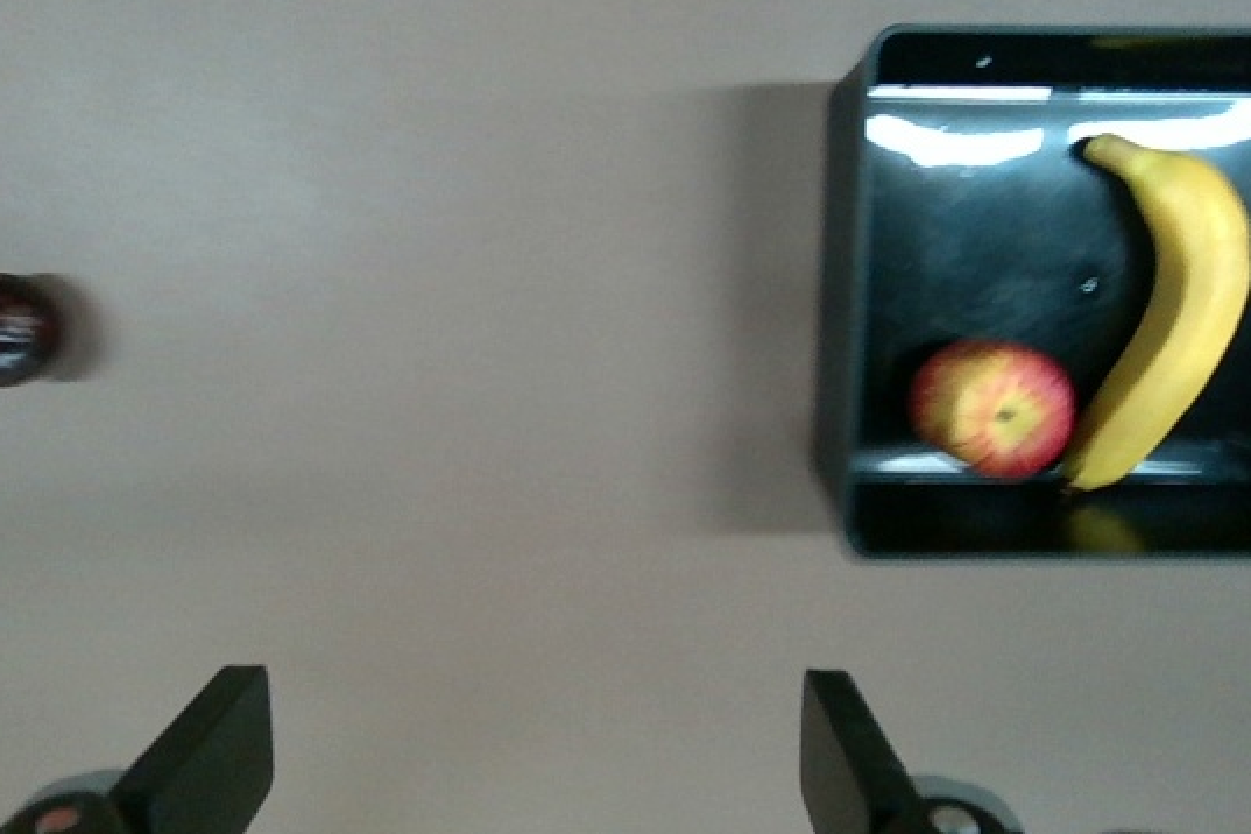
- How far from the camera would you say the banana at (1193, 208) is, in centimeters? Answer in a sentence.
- The z-distance from the camera to the banana at (1193, 208) is 45.7 centimeters.
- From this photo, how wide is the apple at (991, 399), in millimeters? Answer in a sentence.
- From the image, the width of the apple at (991, 399) is estimated at 78 millimeters.
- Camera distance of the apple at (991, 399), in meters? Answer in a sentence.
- Seen from the camera, the apple at (991, 399) lies at a depth of 0.443 meters.
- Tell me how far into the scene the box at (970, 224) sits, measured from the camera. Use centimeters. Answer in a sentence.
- Relative to the camera, the box at (970, 224) sits at a depth of 49.4 centimeters.
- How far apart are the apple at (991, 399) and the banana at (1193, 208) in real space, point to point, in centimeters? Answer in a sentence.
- Measured in 3D, the distance from the apple at (991, 399) to the banana at (1193, 208) is 14.8 centimeters.
